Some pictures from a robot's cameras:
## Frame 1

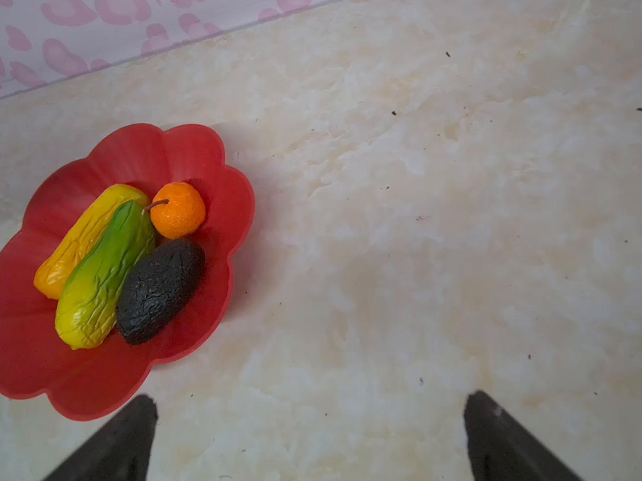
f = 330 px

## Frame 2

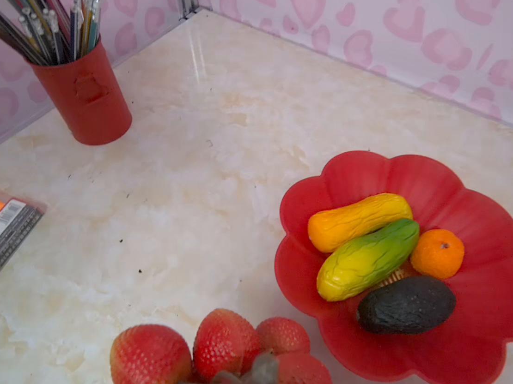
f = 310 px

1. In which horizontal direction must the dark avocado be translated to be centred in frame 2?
left
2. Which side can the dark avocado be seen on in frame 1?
left
